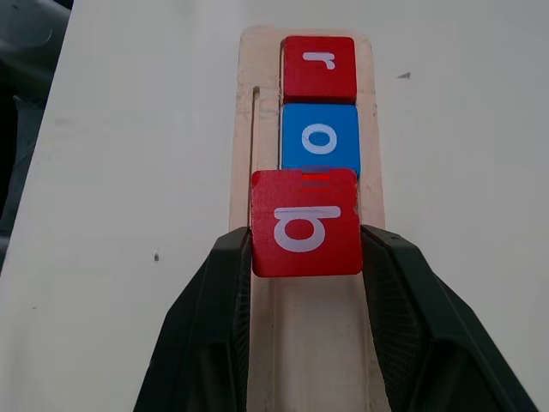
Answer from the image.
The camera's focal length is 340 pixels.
**Roughly how far is pixel column 39, row 373 from pixel column 292, row 219 in the actual scene?**
About 0.114m.

**Pixel column 292, row 219 and pixel column 64, row 266: which of them is farther from the lens?**
Pixel column 64, row 266.

**Identify whichever of pixel column 81, row 120 and pixel column 383, row 217 lies farther from the camera.**
Pixel column 81, row 120.

